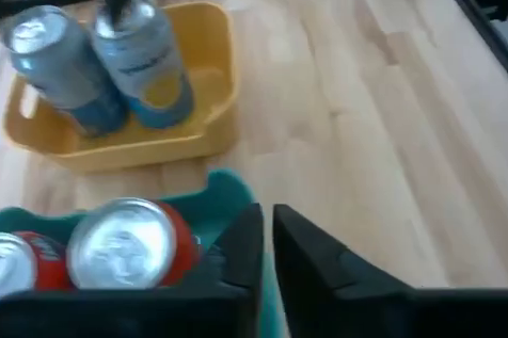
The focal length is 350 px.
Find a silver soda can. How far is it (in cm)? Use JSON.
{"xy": [135, 44], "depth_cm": 26.2}
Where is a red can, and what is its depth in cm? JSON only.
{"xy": [10, 262], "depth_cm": 18.0}
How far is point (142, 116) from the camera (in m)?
0.338
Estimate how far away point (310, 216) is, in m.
0.302
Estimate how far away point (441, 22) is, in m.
0.400
